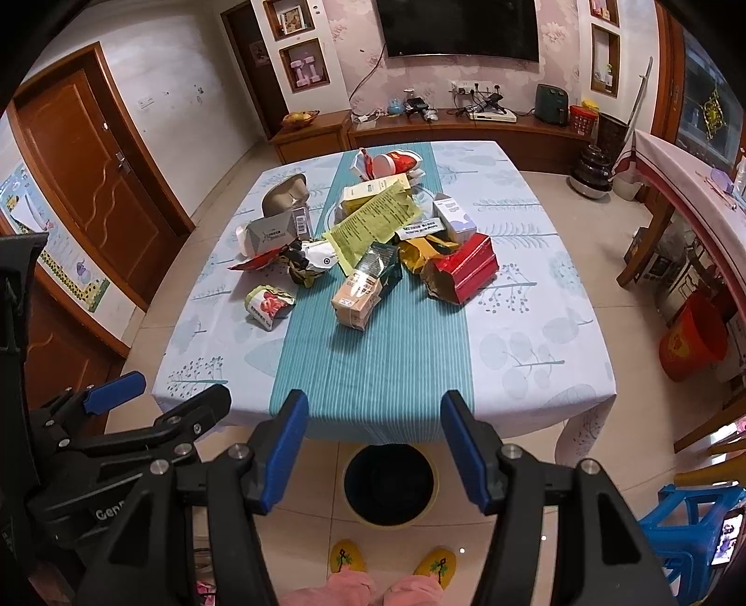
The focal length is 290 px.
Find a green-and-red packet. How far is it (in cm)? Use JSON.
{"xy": [269, 302], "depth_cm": 36.0}
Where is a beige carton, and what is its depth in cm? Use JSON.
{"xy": [357, 297], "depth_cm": 31.0}
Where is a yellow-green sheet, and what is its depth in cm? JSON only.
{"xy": [376, 222], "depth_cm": 39.2}
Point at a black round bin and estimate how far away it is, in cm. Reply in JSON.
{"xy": [390, 483], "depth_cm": 74.2}
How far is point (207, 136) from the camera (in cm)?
198.9
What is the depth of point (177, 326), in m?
0.413
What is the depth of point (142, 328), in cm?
144.3
